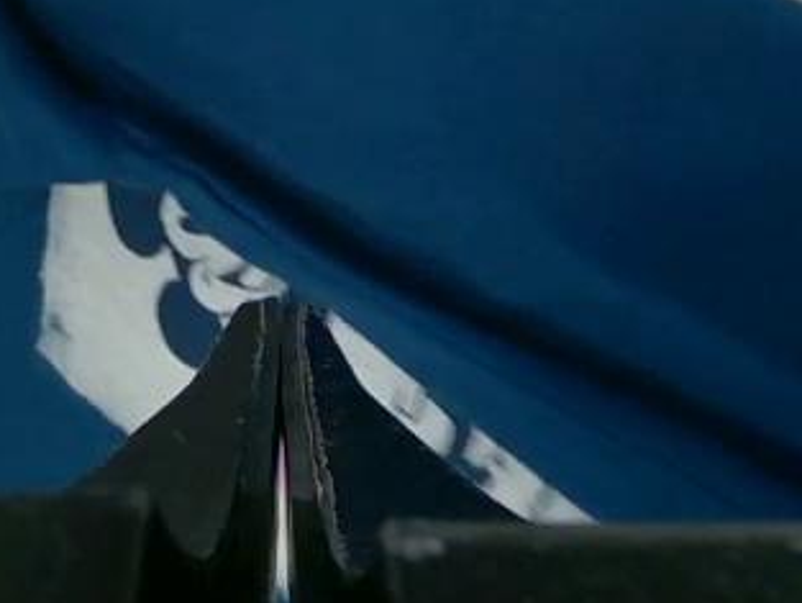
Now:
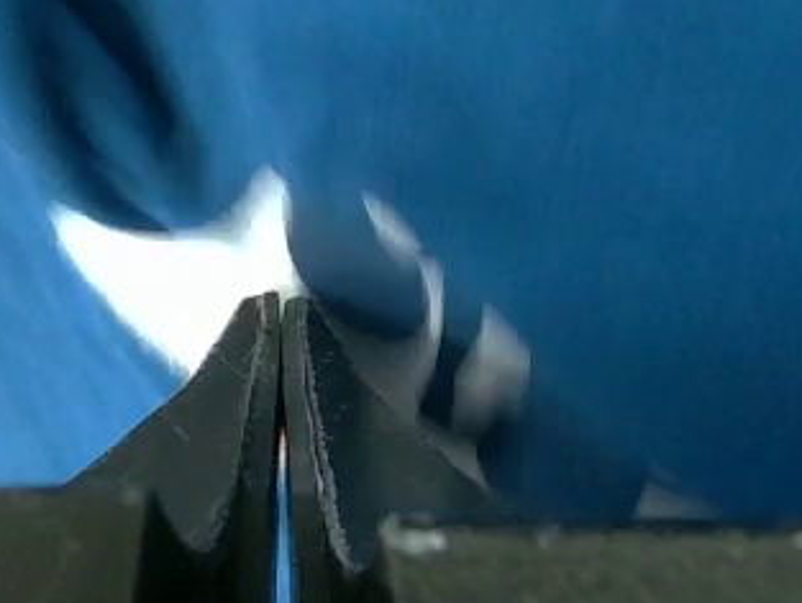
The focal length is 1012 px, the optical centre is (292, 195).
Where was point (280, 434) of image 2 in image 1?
on the gripper
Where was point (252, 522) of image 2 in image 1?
on the gripper
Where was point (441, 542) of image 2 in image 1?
on the gripper
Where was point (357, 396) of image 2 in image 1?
on the gripper
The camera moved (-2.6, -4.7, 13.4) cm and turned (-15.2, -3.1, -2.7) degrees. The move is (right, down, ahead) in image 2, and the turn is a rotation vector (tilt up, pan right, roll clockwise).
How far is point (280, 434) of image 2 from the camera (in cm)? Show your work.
Same point in image 1: it moves with the camera, so can't triangulate
Depth by eye ≈ 9.2 cm
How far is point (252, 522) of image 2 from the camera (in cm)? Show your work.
Same point in image 1: it moves with the camera, so can't triangulate
Depth by eye ≈ 6.9 cm
